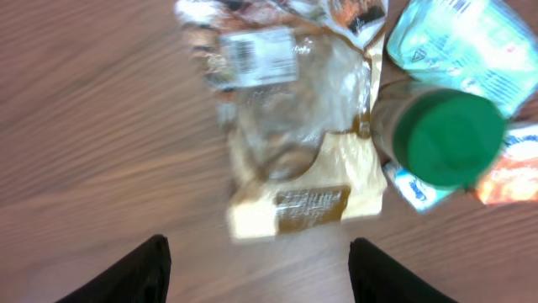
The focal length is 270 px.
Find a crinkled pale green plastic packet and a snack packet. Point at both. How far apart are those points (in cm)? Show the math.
Crinkled pale green plastic packet: at (462, 43), depth ≈ 20.0 cm
Snack packet: at (292, 78), depth ≈ 20.1 cm
Offset across the image ≈ 12.9 cm
Depth offset = 20.1 - 20.0 = 0.1 cm
Distance = sqrt(offset across the image^2 + depth offset^2) = sqrt(12.9^2 + 0.1^2) = 12.9 cm
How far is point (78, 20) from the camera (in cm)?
21.1
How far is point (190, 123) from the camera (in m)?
0.24
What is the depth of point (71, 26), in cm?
21.2
